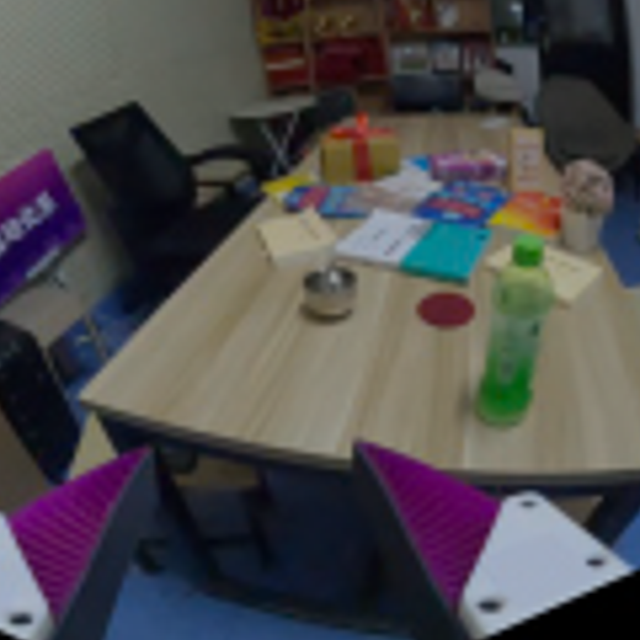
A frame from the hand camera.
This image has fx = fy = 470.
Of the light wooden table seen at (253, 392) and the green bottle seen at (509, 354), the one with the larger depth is the light wooden table.
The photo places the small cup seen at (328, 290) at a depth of 27.9 inches.
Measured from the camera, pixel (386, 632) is 37.9 inches away.
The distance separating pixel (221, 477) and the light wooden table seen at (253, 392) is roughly 13.9 inches.
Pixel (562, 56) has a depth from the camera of 110.8 inches.
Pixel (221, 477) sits 33.7 inches from the camera.
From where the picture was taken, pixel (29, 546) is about 3.3 inches away.
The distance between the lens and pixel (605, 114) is 93.2 inches.
